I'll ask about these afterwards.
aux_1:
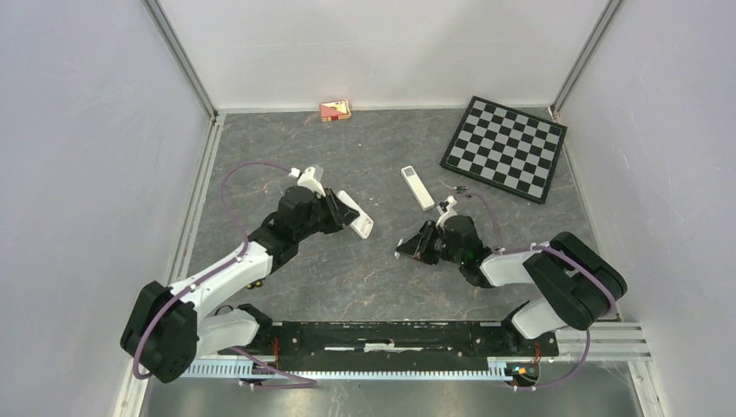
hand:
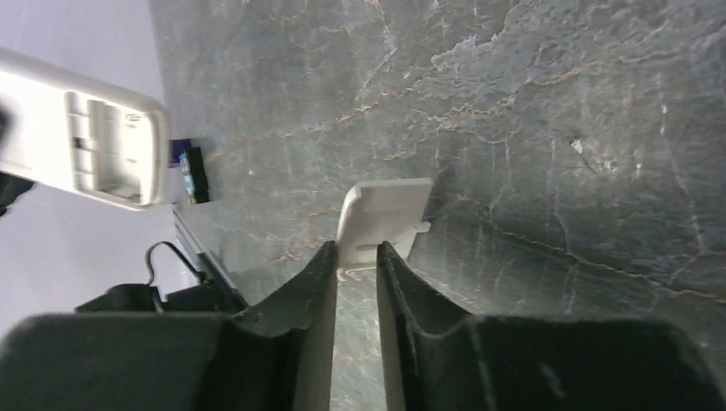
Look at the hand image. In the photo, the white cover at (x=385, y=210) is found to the right of the gripper.
